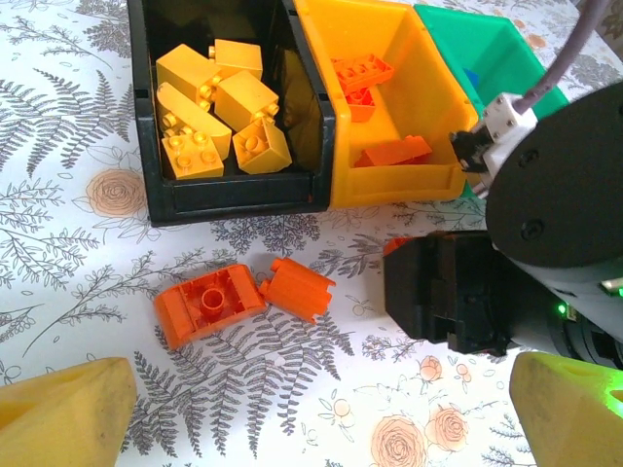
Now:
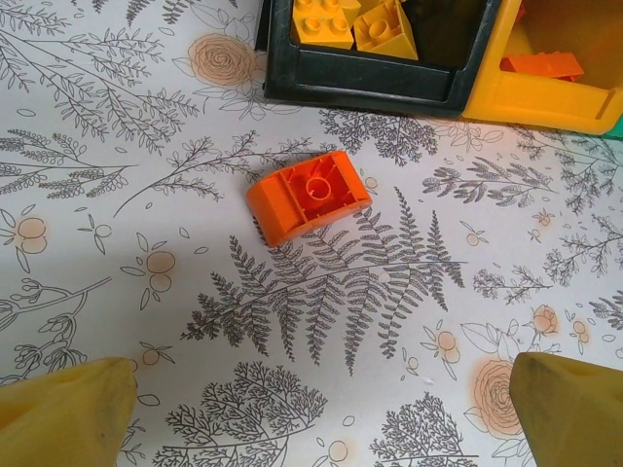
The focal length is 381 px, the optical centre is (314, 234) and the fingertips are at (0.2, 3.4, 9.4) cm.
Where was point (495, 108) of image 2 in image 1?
[355, 197]
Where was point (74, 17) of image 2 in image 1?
out of view
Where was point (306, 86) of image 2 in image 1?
[185, 212]
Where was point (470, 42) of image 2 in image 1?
[320, 153]
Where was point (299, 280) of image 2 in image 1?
[201, 380]
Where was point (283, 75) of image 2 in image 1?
[163, 209]
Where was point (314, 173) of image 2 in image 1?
[208, 286]
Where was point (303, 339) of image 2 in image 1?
[208, 433]
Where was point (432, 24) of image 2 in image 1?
[297, 133]
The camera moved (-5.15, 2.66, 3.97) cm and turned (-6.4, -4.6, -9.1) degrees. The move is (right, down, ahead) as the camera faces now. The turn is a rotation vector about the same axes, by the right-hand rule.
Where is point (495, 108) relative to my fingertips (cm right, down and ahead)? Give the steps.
Match in image 1: (355, 197)
Lens distortion: small
With the camera's turn undone = (355, 197) rotated by (6.4, 4.6, 9.1) degrees = (396, 162)
Disparity in x = 396 - 495 = -99 px
Pixels from centre = 396 - 314 = 82 px
Depth = (focal length * move right - pixels from centre * move ahead) / disparity = (381 * (-5.15) - 82 * 3.97) / (-99) = (-1962.15 - 325.54) / (-99) = -2287.69 / (-99) = 23.1 cm
Right of the camera = (x - centre x) * depth / focal length = (495 - 314) * 23.1 / 381 = 11.0 cm
Down from the camera = (y - centre y) * depth / focal length = (108 - 234) * 23.1 / 381 = -7.6 cm
Offset = (right, down, depth) - fingertips = (11.0, -7.6, 23.1) - (0.2, 3.4, 9.4) = (10.8, -11.0, 13.7) cm
Between the fingers? no
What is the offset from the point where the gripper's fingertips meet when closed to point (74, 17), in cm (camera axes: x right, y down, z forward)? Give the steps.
Match in image 1: out of view, so can't triangulate
Estimated depth: about 21.0 cm
Right of the camera: about -13.5 cm
Down from the camera: about -12.1 cm
Offset = (right, down, depth) - fingertips = (-13.5, -12.1, 21.0) - (0.2, 3.4, 9.4) = (-13.7, -15.5, 11.6) cm
Between the fingers? no
